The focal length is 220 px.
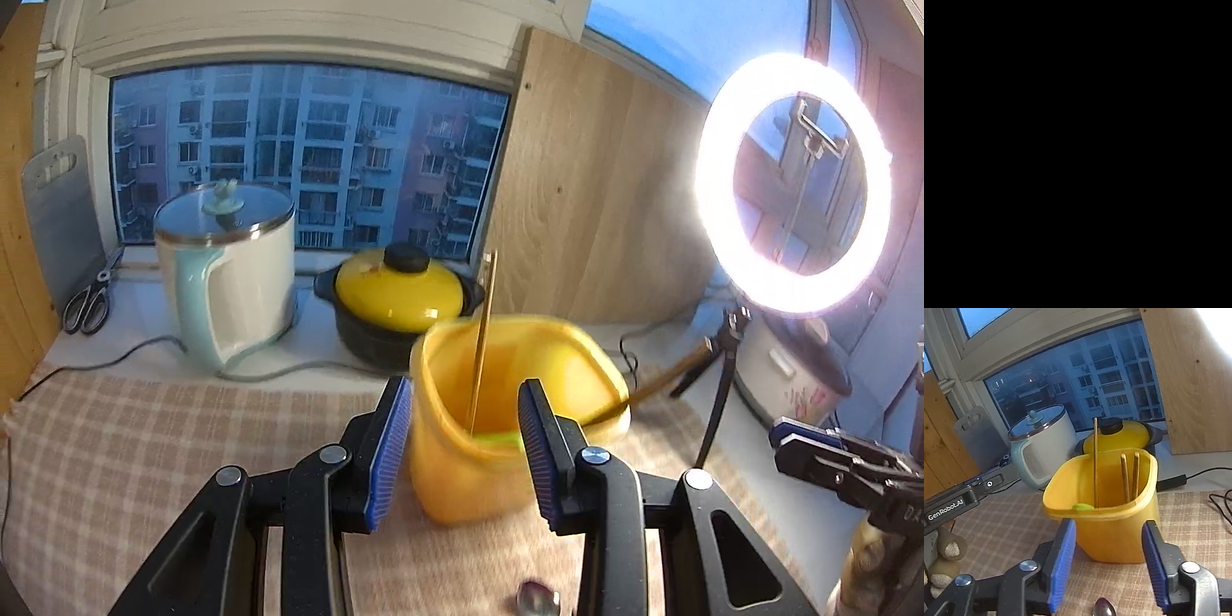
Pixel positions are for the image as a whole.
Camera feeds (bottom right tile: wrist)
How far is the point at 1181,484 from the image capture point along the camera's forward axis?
383mm

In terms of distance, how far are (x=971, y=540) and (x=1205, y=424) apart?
0.632 m

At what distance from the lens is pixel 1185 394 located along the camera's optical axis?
0.404 metres

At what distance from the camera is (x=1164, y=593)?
2.51 inches

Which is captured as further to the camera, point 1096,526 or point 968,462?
point 968,462

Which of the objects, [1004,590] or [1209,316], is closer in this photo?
[1004,590]

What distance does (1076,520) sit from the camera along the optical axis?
0.259 m

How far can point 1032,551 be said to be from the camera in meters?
0.410

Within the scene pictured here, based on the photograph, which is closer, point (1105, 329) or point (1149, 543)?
point (1149, 543)

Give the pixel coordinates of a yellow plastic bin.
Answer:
(1103,503)

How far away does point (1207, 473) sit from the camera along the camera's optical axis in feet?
1.292

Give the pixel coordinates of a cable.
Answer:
(1230,493)

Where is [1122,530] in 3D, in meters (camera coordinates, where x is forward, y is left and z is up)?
(0.247, -0.050, -0.080)

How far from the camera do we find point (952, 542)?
195 mm

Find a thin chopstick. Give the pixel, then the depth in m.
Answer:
(1095, 460), 0.327 m

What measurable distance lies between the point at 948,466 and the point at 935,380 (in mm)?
290

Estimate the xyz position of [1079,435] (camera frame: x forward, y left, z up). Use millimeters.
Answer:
(706, -4, 84)

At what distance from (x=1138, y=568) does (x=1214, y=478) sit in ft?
0.765

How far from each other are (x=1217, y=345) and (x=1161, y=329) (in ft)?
0.376

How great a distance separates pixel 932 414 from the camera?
597 mm

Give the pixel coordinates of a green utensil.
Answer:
(1082,508)
